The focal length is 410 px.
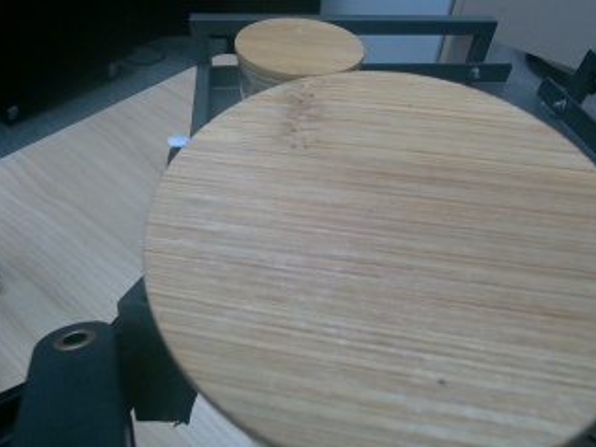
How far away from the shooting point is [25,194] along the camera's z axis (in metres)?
0.412

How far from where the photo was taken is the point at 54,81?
1308 millimetres

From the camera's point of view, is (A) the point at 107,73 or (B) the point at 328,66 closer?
(B) the point at 328,66

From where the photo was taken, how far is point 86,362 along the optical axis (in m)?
0.068

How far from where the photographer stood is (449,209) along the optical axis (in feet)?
0.232

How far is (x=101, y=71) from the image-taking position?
139.5cm

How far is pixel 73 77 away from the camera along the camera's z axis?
52.74 inches

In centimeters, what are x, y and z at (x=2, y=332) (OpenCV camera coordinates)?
(-21.9, 8.1, 31.5)

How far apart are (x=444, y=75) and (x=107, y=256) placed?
13.05 inches

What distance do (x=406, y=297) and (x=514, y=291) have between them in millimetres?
17

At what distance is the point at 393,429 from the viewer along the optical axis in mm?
51

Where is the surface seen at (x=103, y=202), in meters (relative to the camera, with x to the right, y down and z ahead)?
(-0.188, -0.021, 0.406)

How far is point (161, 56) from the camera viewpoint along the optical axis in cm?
155.0

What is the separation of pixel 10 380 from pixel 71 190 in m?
0.191

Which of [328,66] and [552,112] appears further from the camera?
[552,112]

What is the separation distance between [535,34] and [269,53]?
1.502 meters

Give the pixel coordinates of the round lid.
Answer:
(395, 259)

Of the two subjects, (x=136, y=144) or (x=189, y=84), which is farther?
(x=189, y=84)
